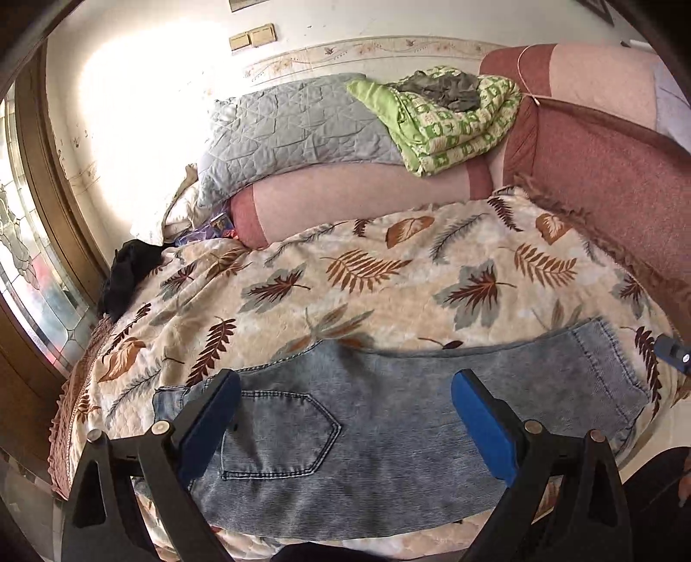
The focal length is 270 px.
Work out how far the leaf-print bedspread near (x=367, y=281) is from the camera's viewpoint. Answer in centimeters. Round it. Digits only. 48
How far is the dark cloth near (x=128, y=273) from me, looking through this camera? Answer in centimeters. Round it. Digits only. 63
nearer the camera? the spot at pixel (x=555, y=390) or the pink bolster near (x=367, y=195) spot at pixel (x=555, y=390)
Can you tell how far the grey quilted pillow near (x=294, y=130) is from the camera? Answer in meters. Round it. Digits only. 0.59
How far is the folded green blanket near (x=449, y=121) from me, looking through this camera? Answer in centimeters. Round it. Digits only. 51
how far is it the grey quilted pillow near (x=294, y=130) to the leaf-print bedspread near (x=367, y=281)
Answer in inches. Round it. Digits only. 18
